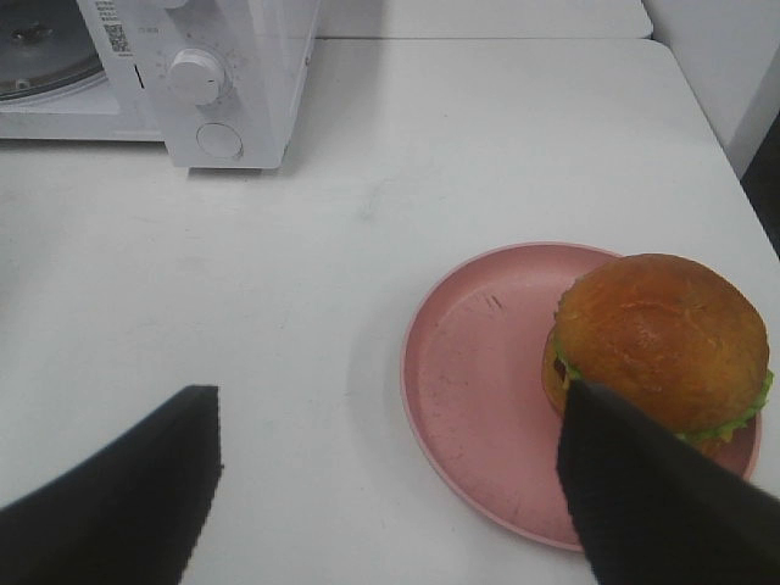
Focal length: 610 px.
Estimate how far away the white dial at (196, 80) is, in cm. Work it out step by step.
Real size ≈ 3.9 cm
Endpoints: (196, 49), (196, 104)
Size in pixels = 104 − 49 = 55 px
Distance from the camera = focal length × real size ÷ size in pixels = 610 × 3.9 ÷ 55 = 43.3 cm
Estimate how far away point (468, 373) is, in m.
0.398
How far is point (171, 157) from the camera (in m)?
0.518
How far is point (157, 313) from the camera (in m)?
0.444
